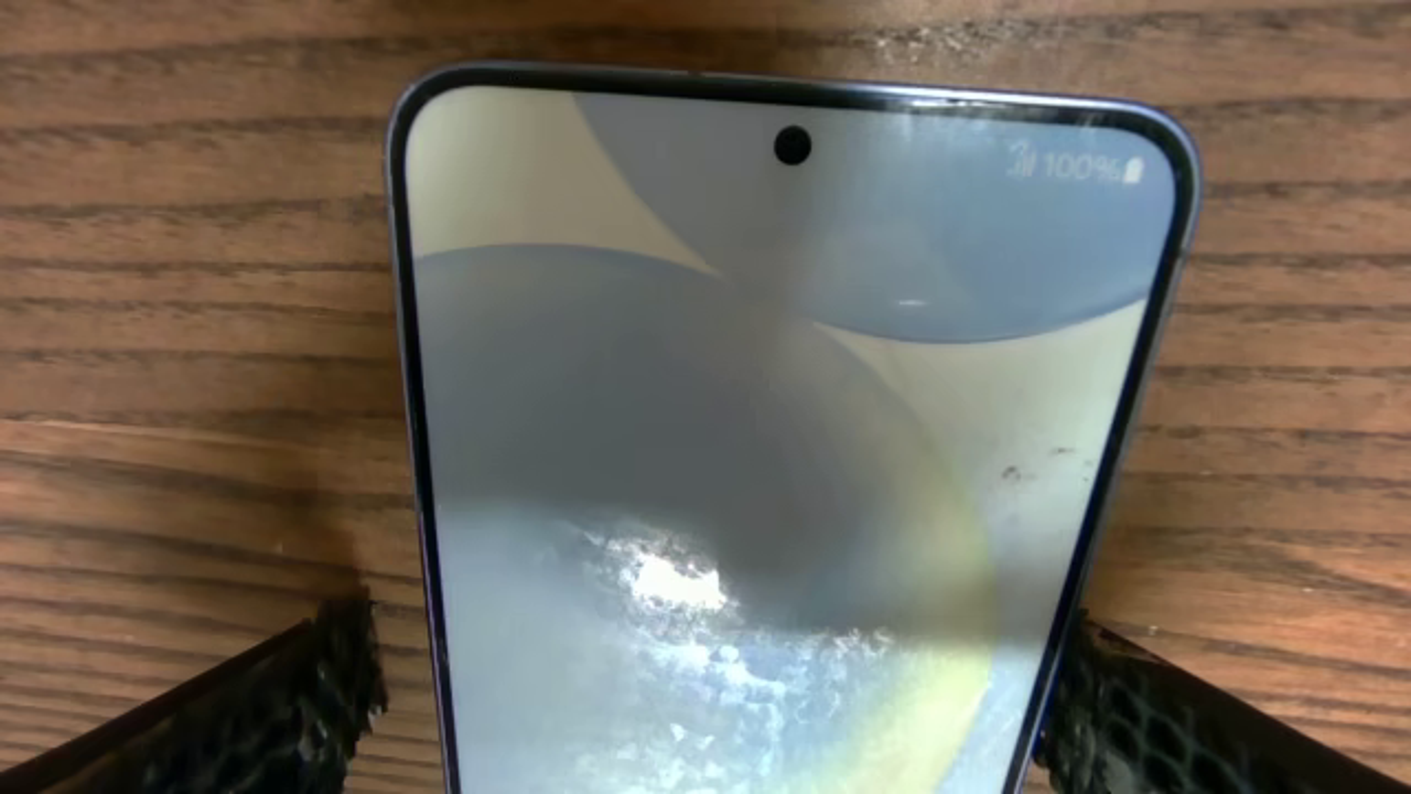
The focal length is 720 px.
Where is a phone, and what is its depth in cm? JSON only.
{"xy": [785, 296], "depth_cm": 7.3}
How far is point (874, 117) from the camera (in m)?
0.067
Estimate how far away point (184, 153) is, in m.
0.073
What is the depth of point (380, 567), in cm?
9.1
